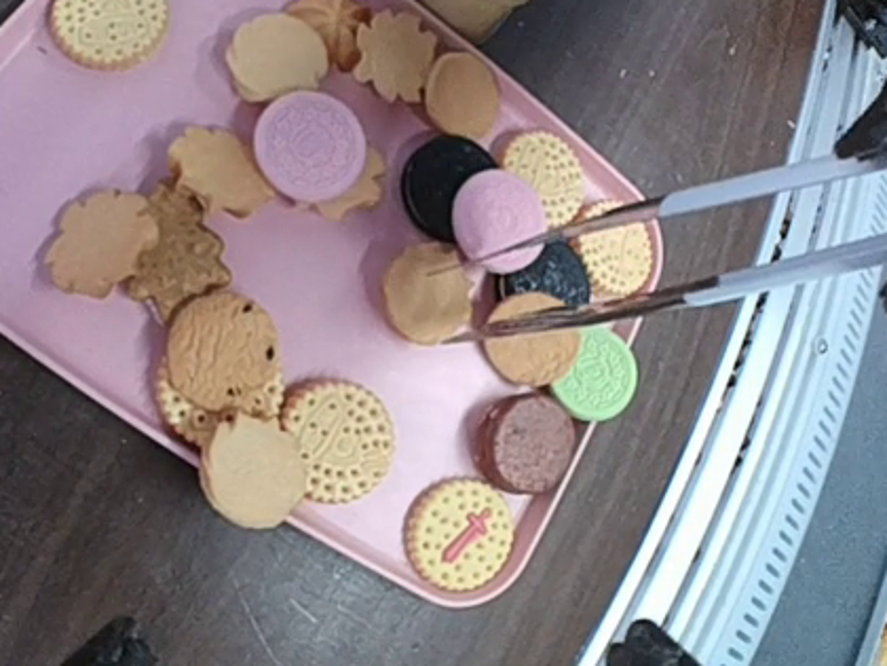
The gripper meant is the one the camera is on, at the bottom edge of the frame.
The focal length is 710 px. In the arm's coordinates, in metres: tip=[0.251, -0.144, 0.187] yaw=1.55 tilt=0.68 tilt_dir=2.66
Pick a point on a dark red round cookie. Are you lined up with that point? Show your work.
Dark red round cookie: pixel (529, 432)
Going straight down, the gripper lands at: (236, 522)
Gap right in the picture: about 0.124 m
Gap up in the picture: about 0.031 m
Picture right, in the arm's axes = (cos(yaw), sin(yaw)) = (cos(1.55), sin(1.55)) = (0.021, 1.000)
Picture up, in the arm's axes = (-sin(yaw), cos(yaw)) = (-1.000, 0.021)
Move = gap right * picture right + gap up * picture up = 0.124 * (0.021, 1.000) + 0.031 * (-1.000, 0.021) = (-0.028, 0.125) m
Goal = tip + move = (0.251, -0.144) + (-0.028, 0.125) = (0.223, -0.019) m
Length of the move = sqrt((-0.028)^2 + 0.125^2) = 0.128 m
Lined up (within 0.02 m)? 0.128 >= 0.02, so no
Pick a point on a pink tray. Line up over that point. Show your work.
Pink tray: pixel (26, 134)
Going straight down, the gripper lands at: (236, 522)
Gap right in the picture: about -0.086 m
Gap up in the picture: about 0.140 m
Picture right, in the arm's axes = (cos(yaw), sin(yaw)) = (cos(1.55), sin(1.55)) = (0.021, 1.000)
Picture up, in the arm's axes = (-sin(yaw), cos(yaw)) = (-1.000, 0.021)
Move = gap right * picture right + gap up * picture up = -0.086 * (0.021, 1.000) + 0.140 * (-1.000, 0.021) = (-0.142, -0.083) m
Goal = tip + move = (0.251, -0.144) + (-0.142, -0.083) = (0.109, -0.227) m
Length of the move = sqrt((-0.142)^2 + (-0.083)^2) = 0.164 m
Already lined up (within 0.02 m)? 0.164 >= 0.02, so no
